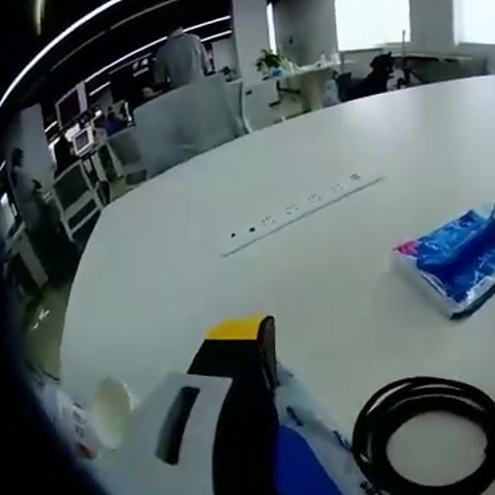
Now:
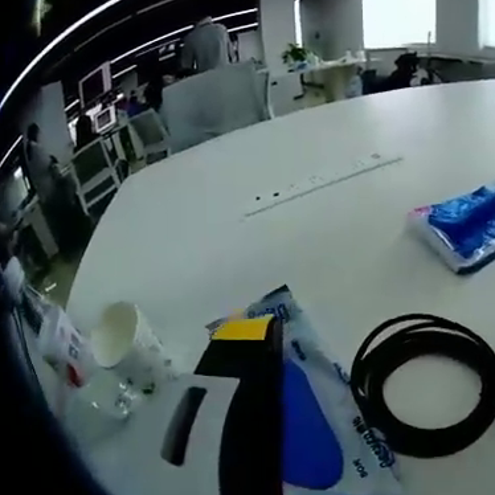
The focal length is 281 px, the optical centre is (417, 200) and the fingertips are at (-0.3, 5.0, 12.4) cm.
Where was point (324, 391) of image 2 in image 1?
[328, 457]
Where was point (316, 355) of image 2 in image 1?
[314, 423]
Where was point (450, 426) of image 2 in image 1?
[456, 482]
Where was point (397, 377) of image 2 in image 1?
[400, 436]
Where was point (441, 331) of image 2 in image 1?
[443, 388]
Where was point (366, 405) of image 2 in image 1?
[371, 469]
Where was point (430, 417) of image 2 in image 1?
[436, 475]
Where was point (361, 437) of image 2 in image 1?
out of view
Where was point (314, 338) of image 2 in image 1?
[310, 405]
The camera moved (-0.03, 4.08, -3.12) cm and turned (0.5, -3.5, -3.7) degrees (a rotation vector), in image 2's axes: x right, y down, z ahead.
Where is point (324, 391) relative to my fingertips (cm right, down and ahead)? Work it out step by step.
Same point in image 1: (328, 457)
Lens distortion: too large to triangulate
Depth ≈ 16.2 cm
Right of the camera ≈ -6.8 cm
Down from the camera ≈ 13.9 cm
From the fingertips = (right, down, depth) - fingertips = (-6.8, 13.9, 16.2) - (-0.3, 5.0, 12.4) = (-6.5, 8.9, 3.8) cm
Between the fingers? no
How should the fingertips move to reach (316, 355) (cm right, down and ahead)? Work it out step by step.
Same point in image 1: (314, 423)
Lens distortion: too large to triangulate
Depth ≈ 18.3 cm
Right of the camera ≈ -7.8 cm
Down from the camera ≈ 12.0 cm
From the fingertips = (right, down, depth) - fingertips = (-7.8, 12.0, 18.3) - (-0.3, 5.0, 12.4) = (-7.5, 7.0, 5.9) cm
Between the fingers? no
